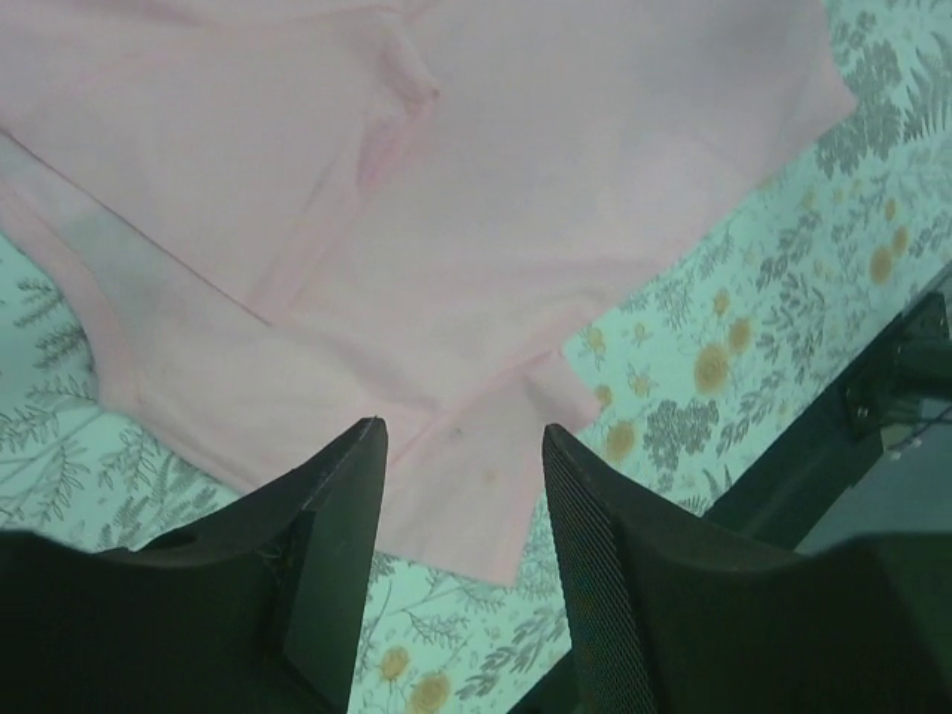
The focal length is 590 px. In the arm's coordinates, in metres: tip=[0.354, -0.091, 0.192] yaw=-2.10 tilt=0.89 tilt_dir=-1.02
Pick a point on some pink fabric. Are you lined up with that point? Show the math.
Pink fabric: at (269, 290)
Where the gripper would land if lowered straight down: (288, 359)
Offset right in the image: about -0.008 m
Offset up in the image: about 0.036 m
Image right, in the arm's axes = (cos(yaw), sin(yaw)) = (cos(-2.10), sin(-2.10)) = (-0.505, -0.863)
Image up, in the arm's axes = (-sin(yaw), cos(yaw)) = (0.863, -0.505)
Move = offset right * image right + offset up * image up = -0.008 * (-0.505, -0.863) + 0.036 * (0.863, -0.505) = (0.035, -0.011) m
New position = tip + move = (0.354, -0.091) + (0.035, -0.011) = (0.389, -0.102) m
Distance to move = sqrt(0.035^2 + (-0.011)^2) = 0.037 m
Lined up (within 0.02 m)? 0.037 >= 0.02, so no
